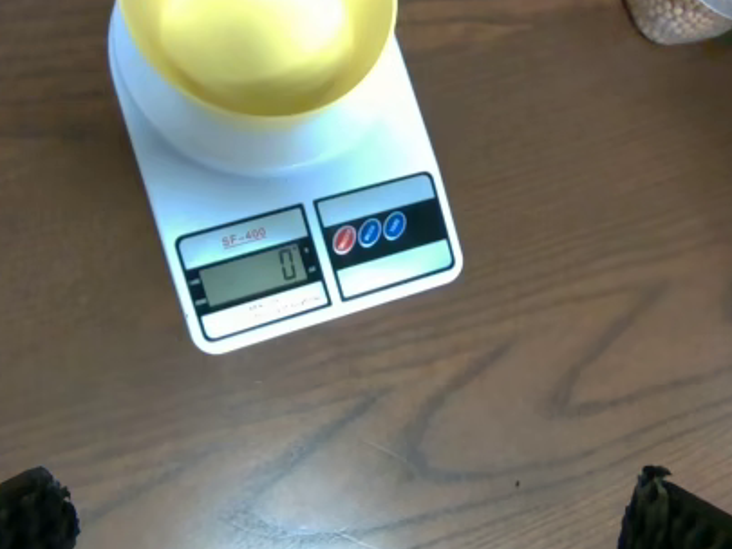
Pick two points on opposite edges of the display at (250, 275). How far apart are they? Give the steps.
Actual size ≈ 5.2 cm
Opposite edges: (204, 288), (302, 261)
Size in the image = sqrt((302 - 204)^2 + (288 - 261)^2) = 102 px
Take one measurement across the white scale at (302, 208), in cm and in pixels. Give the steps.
Actual size ≈ 15.0 cm
Opposite edges: (146, 187), (417, 106)
Size in the image = sqrt((417 - 146)^2 + (187 - 106)^2) = 283 px
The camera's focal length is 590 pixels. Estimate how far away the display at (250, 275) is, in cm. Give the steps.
Depth = focal length * actual size / size in the image = 590 * 5.2 / 102 = 30.1 cm
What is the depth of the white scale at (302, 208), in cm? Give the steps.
Depth = focal length * actual size / size in the image = 590 * 15.0 / 283 = 31.3 cm
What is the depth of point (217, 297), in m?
0.30
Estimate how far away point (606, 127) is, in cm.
37.3
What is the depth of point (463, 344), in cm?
34.0
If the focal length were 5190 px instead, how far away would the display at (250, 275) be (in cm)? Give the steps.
Depth = focal length * actual size / size in the image = 5190 * 5.2 / 102 = 264.6 cm
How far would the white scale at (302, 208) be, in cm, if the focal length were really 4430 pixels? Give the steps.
Depth = focal length * actual size / size in the image = 4430 * 15.0 / 283 = 234.8 cm
